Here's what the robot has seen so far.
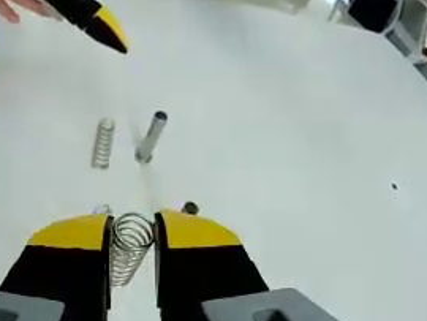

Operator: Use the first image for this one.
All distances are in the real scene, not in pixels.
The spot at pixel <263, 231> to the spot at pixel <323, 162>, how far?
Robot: 15.6 centimeters
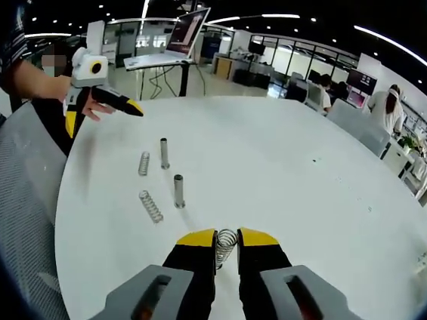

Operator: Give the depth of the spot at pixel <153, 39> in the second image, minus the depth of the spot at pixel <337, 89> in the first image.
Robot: 314.8 centimeters
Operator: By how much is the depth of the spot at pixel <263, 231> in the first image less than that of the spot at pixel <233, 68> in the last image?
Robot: 391.2 centimeters
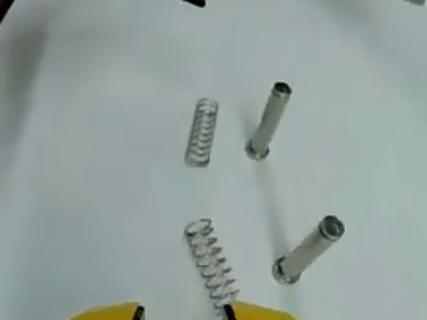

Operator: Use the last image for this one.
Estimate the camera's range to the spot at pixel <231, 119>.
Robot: 25.2 centimeters
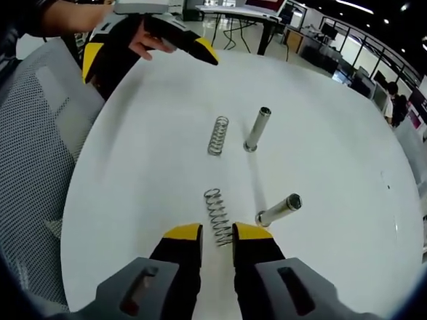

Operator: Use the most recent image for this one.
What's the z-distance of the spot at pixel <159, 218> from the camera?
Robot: 12.6 centimeters
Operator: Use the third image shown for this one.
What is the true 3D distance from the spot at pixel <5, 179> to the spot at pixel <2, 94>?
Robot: 8.6 centimeters
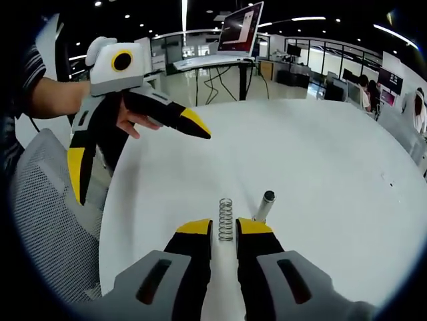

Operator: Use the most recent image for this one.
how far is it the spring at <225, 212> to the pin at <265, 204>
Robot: 5.7 centimeters
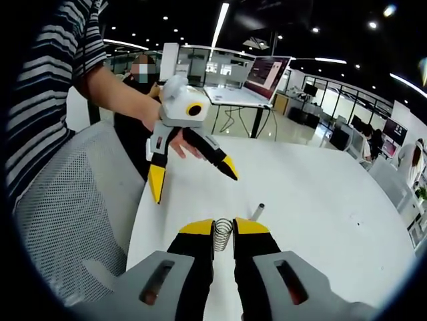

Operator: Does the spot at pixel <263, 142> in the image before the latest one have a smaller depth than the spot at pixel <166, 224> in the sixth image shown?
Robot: no
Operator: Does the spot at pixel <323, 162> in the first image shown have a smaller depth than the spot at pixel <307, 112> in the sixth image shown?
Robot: yes
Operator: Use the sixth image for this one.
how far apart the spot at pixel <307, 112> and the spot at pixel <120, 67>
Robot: 707.8 centimeters
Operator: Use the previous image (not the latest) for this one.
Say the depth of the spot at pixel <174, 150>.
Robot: 26.5 centimeters
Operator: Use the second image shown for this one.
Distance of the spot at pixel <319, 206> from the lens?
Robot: 25.3 centimeters
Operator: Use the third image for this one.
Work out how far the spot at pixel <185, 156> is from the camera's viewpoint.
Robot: 22.1 centimeters
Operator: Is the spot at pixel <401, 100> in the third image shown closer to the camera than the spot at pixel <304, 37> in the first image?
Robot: yes
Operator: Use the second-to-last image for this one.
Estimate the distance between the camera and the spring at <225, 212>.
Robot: 15.8 centimeters
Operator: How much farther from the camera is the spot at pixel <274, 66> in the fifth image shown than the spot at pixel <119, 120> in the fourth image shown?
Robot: 339.9 centimeters
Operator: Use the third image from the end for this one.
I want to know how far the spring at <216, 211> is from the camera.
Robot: 13.6 centimeters
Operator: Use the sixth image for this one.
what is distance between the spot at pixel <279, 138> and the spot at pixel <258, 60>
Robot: 240.0 centimeters
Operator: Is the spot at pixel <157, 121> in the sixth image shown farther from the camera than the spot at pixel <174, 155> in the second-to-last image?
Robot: no
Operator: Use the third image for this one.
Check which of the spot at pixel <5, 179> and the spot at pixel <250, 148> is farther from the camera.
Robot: the spot at pixel <250, 148>
